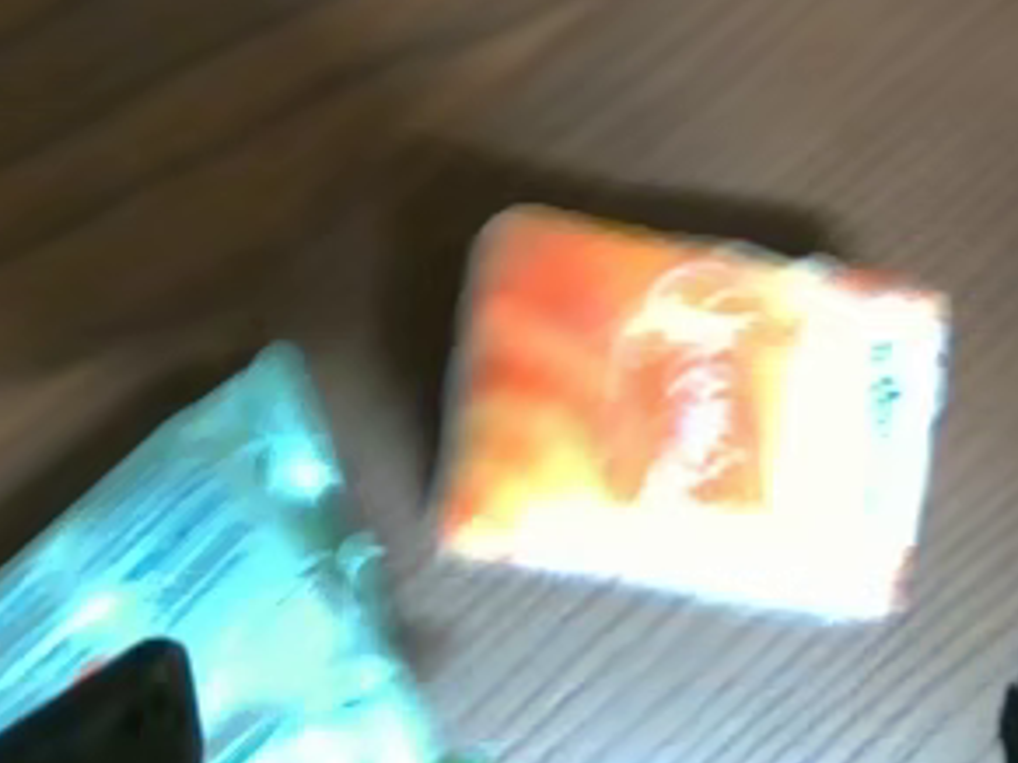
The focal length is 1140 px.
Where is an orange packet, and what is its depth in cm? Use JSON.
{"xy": [697, 379], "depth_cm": 16.9}
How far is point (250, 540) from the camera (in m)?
0.164
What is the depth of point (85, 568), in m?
0.163
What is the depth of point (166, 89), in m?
0.190
